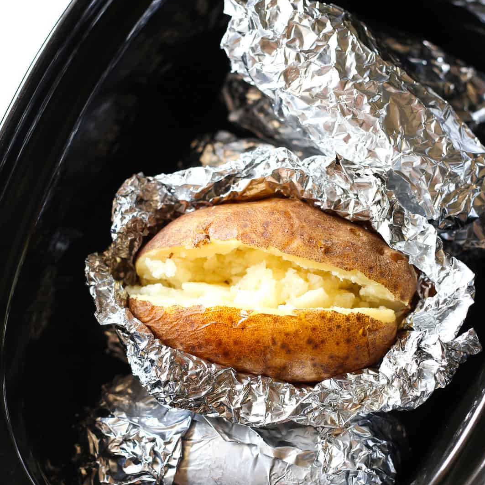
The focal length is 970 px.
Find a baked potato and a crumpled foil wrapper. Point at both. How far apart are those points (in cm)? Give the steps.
Baked potato: pixel (273, 289), depth ≈ 43.1 cm
Crumpled foil wrapper: pixel (267, 394), depth ≈ 43.2 cm
Difference across the image ≈ 4.7 cm
Depth difference = 43.2 - 43.1 = 0.1 cm
Total distance = √(difference across the image² + depth difference²) = √(4.7² + 0.1²) = 4.7 cm
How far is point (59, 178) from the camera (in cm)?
45.5
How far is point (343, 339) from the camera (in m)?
0.426
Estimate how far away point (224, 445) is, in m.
0.454
